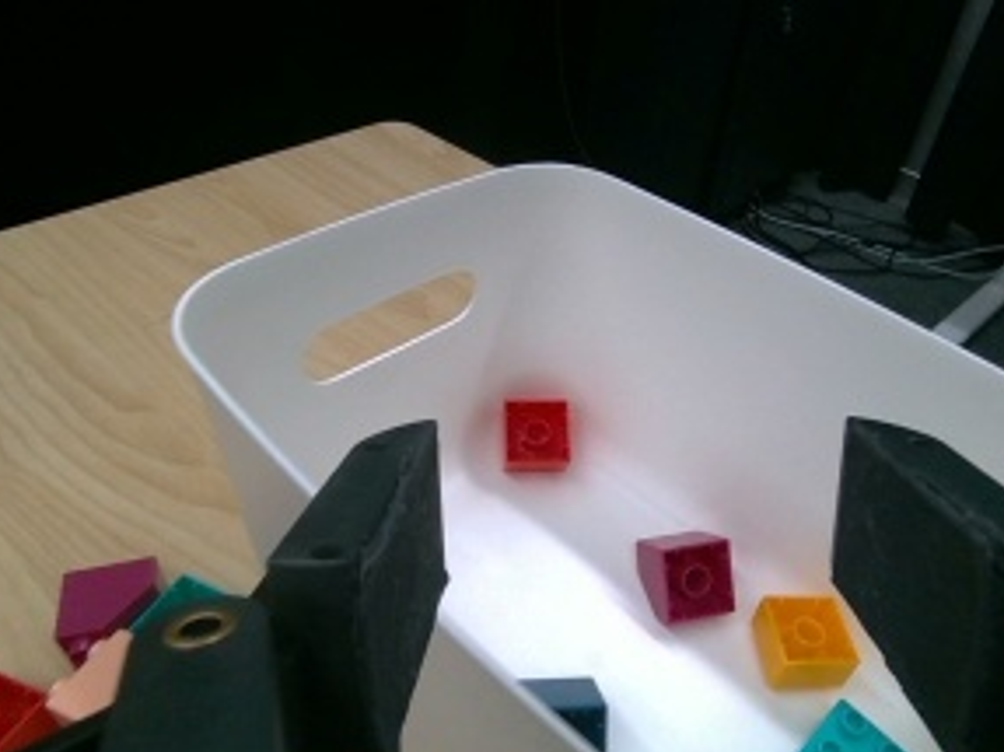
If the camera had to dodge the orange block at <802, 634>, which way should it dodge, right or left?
Left

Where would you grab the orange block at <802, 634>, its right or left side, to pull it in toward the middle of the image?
Left

